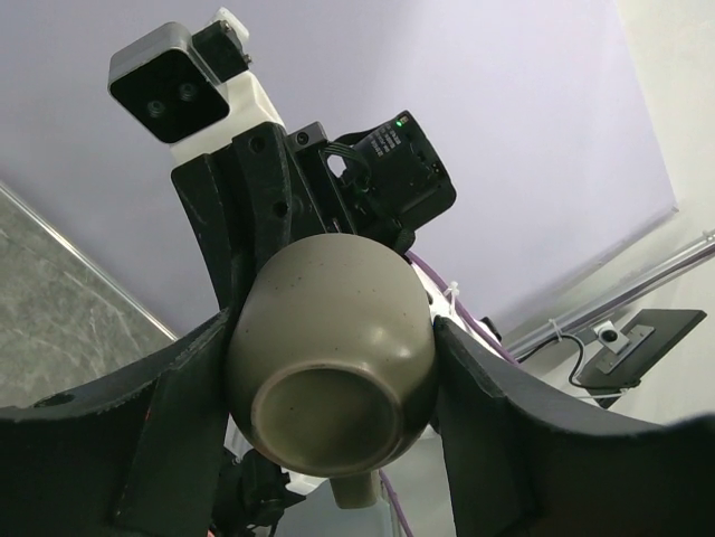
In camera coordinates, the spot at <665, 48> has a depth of 699 millimeters.
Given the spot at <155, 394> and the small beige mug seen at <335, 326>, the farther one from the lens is the small beige mug seen at <335, 326>.
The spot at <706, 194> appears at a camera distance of 830 millimeters.
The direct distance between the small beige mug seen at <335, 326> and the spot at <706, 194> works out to 1005 millimeters.
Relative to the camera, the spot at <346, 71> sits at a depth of 643 millimeters.
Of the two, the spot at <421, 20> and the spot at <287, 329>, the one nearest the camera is the spot at <287, 329>.
